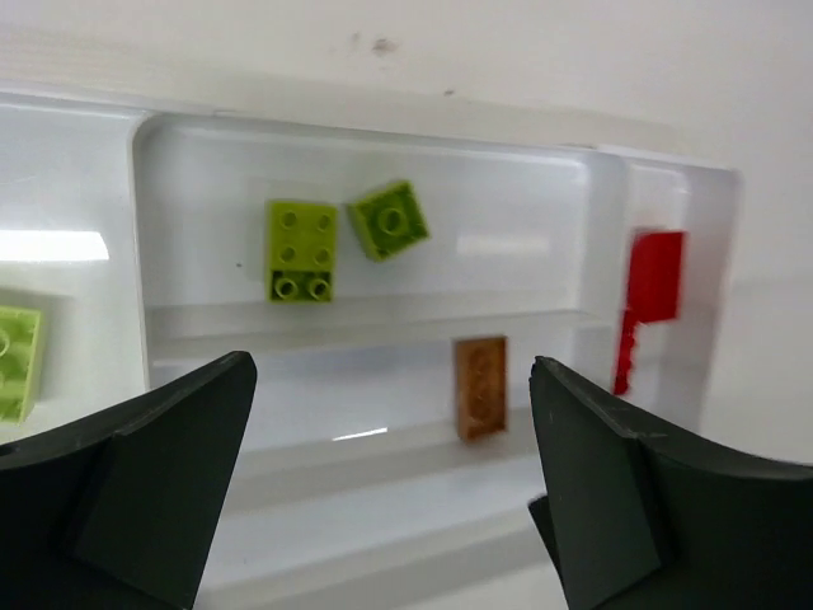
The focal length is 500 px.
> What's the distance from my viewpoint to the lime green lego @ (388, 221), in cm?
25.1 cm
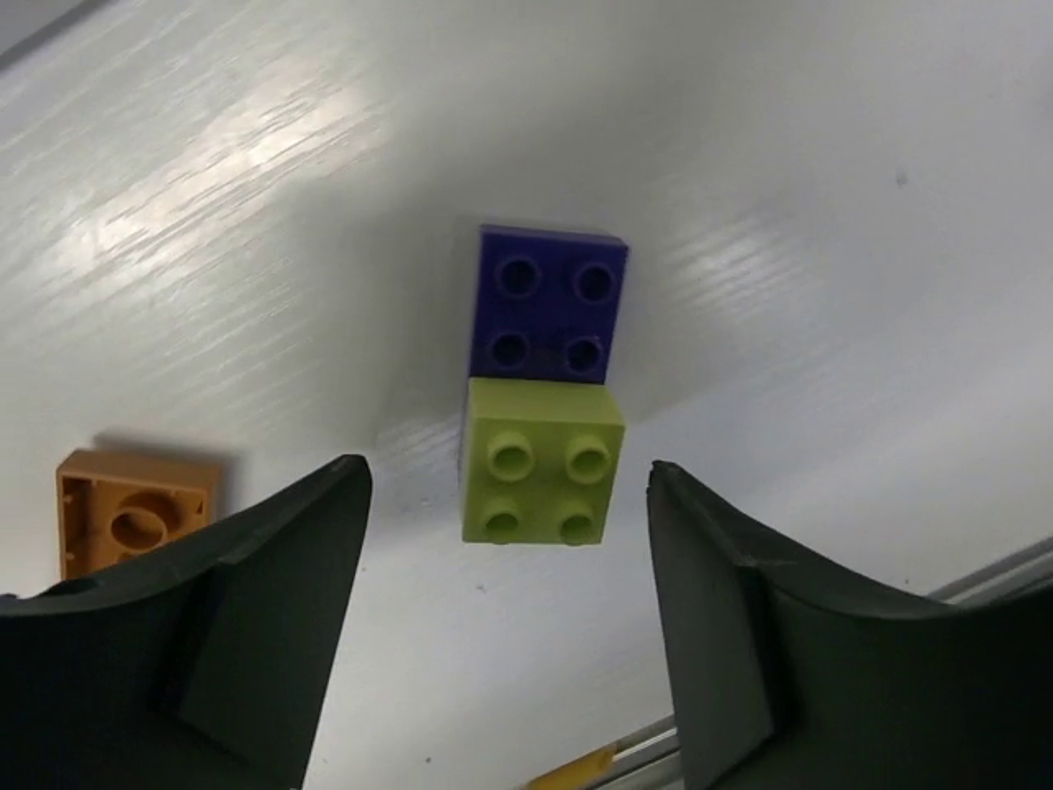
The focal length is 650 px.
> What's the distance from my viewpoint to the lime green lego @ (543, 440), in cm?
13.1 cm
